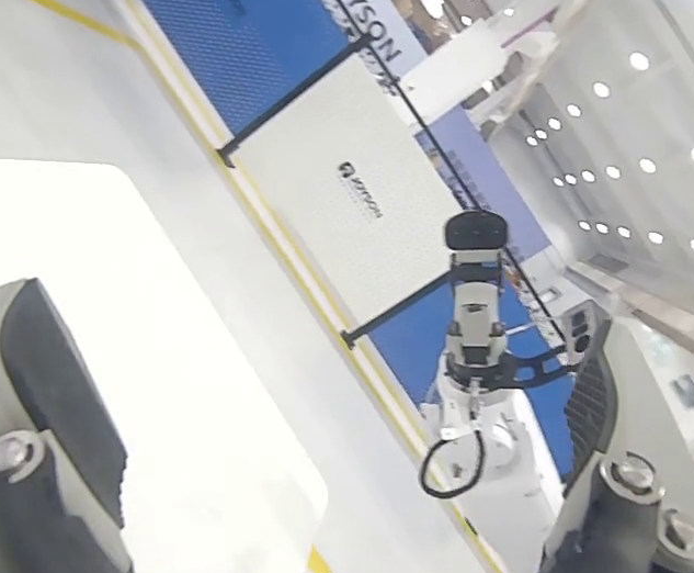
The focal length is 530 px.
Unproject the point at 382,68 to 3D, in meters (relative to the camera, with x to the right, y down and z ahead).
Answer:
(0.203, -1.256, 3.043)

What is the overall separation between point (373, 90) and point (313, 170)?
0.583 meters

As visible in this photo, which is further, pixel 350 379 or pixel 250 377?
pixel 350 379

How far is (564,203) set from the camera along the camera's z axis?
732.5 cm

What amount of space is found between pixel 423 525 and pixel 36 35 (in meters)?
3.074

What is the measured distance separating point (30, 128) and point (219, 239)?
1.038 m

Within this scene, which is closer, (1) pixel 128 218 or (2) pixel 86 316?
(2) pixel 86 316

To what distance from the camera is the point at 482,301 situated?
1.600 ft

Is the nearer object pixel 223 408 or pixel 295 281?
pixel 223 408

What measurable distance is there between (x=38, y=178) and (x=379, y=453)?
265.1cm

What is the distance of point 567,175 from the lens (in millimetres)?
7204

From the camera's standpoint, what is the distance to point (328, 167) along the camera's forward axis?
3195 mm

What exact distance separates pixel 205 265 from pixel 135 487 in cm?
196.9

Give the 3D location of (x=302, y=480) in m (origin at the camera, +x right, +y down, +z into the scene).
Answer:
(-0.065, 0.281, 0.753)

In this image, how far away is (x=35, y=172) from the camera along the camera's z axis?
59.5cm

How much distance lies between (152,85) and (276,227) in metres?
1.093

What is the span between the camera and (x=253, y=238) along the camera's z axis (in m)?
3.094

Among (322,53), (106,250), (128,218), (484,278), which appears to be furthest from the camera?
(322,53)

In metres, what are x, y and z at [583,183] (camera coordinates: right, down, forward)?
(3.260, -1.410, 7.200)

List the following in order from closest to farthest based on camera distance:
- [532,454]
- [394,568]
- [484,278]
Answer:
[484,278] → [532,454] → [394,568]

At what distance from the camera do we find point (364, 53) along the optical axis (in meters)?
3.022

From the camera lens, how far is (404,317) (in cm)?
331.2

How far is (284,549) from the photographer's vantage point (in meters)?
0.626
